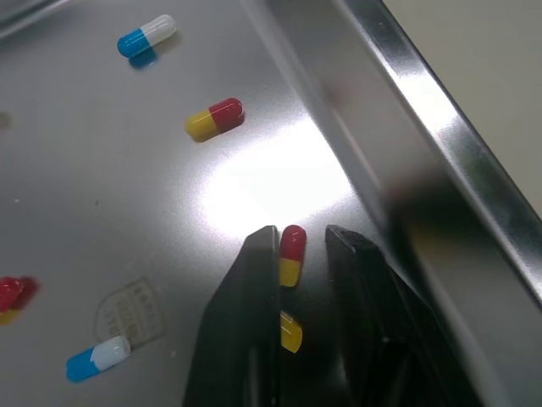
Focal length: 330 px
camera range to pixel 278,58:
12 cm
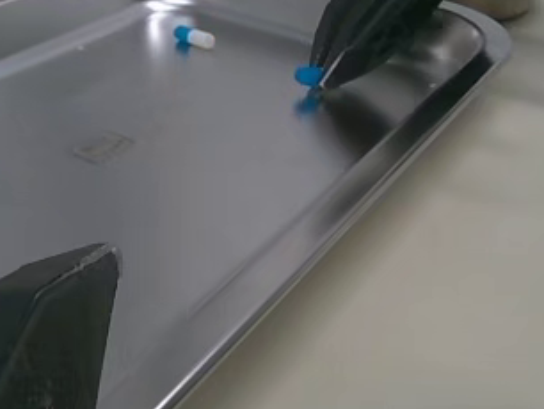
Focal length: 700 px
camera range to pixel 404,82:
29 cm
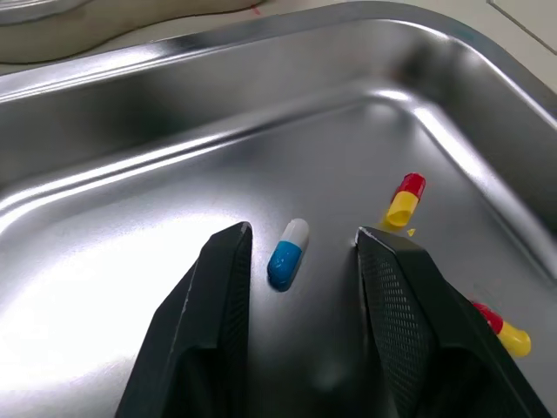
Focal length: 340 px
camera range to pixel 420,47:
13 cm
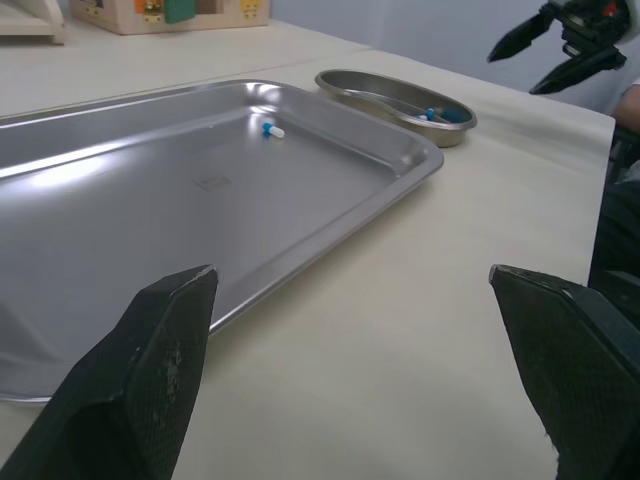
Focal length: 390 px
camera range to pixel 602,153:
44 cm
